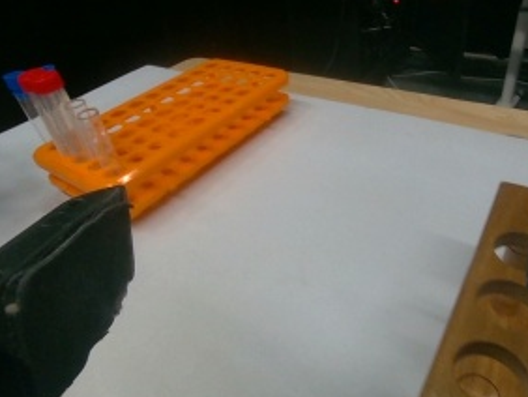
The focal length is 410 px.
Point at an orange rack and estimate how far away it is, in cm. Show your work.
Position in the image: (178, 126)
Endpoints: (68, 192), (287, 79)
Span in pixels = √((287 - 68)² + (192 - 79)²) = 246 px
Physical span ≈ 24.2 cm
Depth = focal length × physical span / span in pixels = 410 × 24.2 / 246 = 40.3 cm
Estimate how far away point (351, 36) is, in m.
1.60
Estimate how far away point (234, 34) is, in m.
1.73
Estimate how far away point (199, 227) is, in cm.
32.8
